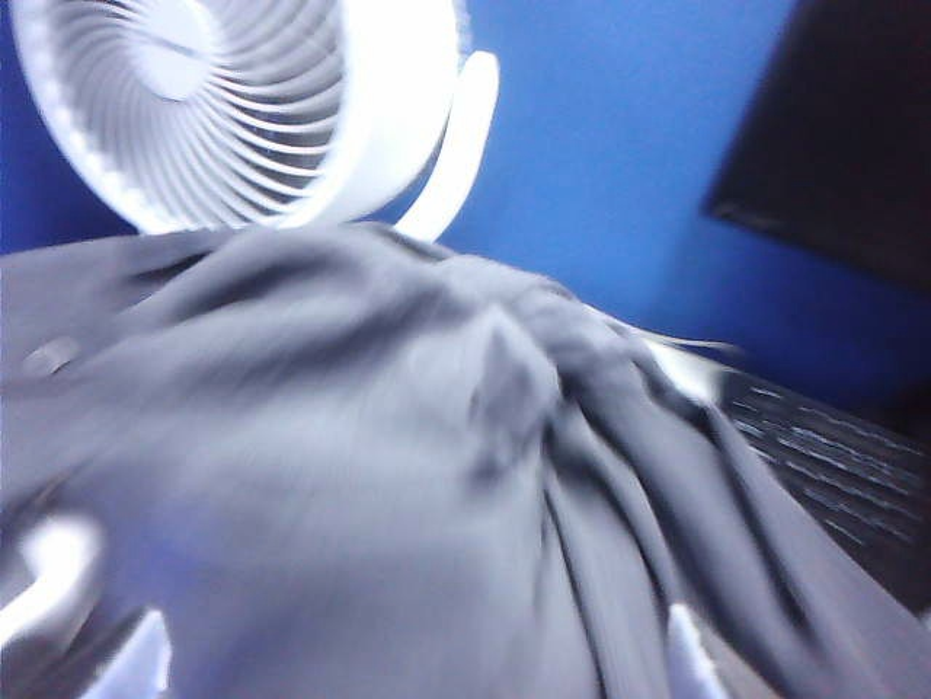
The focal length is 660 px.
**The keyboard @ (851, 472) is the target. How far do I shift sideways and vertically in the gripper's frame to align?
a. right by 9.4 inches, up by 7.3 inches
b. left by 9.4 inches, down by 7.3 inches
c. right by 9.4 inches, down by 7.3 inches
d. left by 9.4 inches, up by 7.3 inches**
c

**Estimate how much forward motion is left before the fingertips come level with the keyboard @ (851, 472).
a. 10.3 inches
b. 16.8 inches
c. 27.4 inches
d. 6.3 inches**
a

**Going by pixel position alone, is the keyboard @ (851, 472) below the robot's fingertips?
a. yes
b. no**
b

